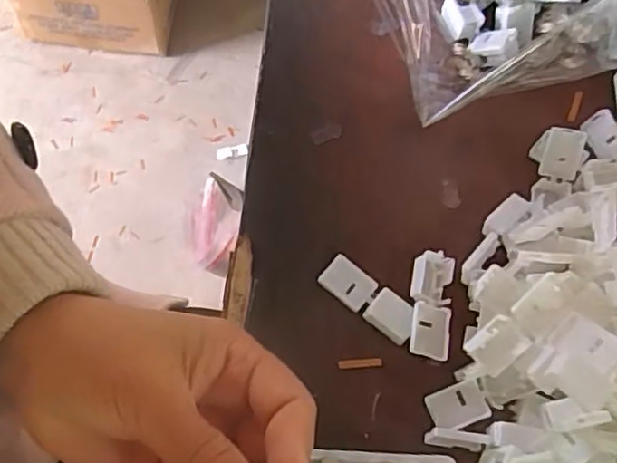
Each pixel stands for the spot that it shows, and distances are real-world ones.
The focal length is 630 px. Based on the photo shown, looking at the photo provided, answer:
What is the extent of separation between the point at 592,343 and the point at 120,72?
107.4 cm

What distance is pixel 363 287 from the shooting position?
0.338m

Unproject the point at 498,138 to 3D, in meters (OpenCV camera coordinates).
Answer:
(0.113, -0.056, 0.383)

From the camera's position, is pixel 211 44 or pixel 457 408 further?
pixel 211 44

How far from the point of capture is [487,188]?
37.0 cm

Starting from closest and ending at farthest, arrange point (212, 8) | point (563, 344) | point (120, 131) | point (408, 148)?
point (563, 344)
point (408, 148)
point (120, 131)
point (212, 8)

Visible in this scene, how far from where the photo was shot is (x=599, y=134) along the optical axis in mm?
377

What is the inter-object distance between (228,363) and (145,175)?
0.917 m

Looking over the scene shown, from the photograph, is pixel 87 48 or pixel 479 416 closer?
pixel 479 416

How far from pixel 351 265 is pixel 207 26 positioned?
1.082 m

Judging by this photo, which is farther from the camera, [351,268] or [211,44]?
[211,44]

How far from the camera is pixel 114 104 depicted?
116.6 centimetres

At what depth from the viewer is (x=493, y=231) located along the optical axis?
343mm

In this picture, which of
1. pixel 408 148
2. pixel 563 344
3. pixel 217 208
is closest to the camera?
pixel 563 344

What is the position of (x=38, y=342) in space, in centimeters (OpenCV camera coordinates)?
(-10.5, 4.3, 23.9)

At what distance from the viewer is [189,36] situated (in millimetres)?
1314

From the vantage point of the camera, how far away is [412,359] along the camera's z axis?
0.328 m

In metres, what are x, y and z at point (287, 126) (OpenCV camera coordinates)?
(-0.012, -0.062, 0.370)

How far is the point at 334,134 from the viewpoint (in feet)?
1.227

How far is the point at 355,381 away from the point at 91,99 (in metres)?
0.995

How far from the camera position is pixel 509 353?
0.305 metres

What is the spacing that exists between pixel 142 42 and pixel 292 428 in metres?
1.064

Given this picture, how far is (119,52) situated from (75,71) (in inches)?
3.53
